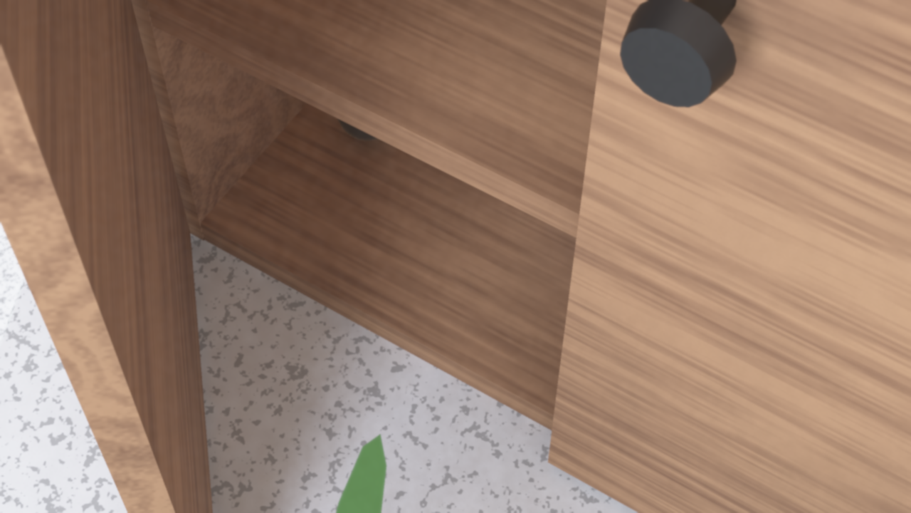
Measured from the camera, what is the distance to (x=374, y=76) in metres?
0.516

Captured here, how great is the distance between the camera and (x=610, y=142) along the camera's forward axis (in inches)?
16.51

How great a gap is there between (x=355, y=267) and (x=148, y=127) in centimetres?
13.4

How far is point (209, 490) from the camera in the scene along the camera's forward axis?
0.584 m

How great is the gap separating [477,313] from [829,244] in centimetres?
24.8

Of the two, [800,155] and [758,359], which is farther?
[758,359]

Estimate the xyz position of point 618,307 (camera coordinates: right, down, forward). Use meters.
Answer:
(0.054, 0.017, 0.481)

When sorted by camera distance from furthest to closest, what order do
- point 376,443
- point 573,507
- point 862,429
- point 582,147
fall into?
point 573,507, point 582,147, point 862,429, point 376,443

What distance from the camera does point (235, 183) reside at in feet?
2.184

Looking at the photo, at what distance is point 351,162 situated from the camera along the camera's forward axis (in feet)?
2.208

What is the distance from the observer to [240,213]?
2.153 feet

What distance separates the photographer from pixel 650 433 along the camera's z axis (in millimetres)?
533

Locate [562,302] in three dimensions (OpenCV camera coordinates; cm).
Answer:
(4.7, 2.0, 63.0)

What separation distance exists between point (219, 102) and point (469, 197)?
0.122 meters

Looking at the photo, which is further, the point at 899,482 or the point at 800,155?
the point at 899,482

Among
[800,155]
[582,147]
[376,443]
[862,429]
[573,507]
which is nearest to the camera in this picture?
[376,443]

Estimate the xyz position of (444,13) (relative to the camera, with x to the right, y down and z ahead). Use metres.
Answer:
(-0.004, -0.089, 0.533)

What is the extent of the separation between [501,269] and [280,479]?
133mm

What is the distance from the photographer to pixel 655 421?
52.4 cm

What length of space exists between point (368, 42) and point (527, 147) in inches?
2.92

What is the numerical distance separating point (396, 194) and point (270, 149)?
2.55 inches

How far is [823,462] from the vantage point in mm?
481
